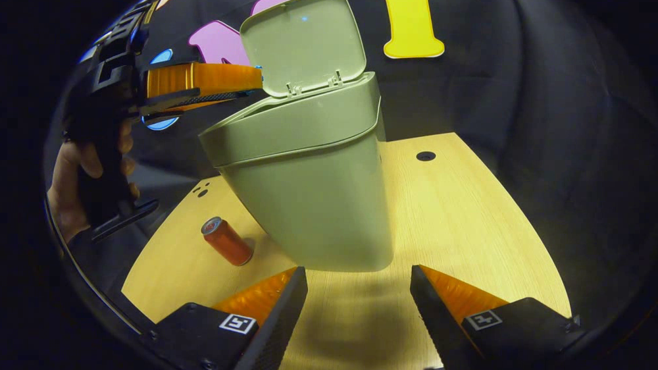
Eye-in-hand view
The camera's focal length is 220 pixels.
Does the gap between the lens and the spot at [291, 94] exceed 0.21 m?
yep

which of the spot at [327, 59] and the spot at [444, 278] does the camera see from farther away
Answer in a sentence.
The spot at [327, 59] is deeper.

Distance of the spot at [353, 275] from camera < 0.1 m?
nope

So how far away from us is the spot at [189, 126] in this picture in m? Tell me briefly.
Roughly 0.629 m.

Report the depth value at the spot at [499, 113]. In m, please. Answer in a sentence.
Its depth is about 0.478 m.

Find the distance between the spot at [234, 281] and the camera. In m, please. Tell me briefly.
Maybe 0.368 m.

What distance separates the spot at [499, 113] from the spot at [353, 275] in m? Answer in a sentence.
I get 0.677 m.

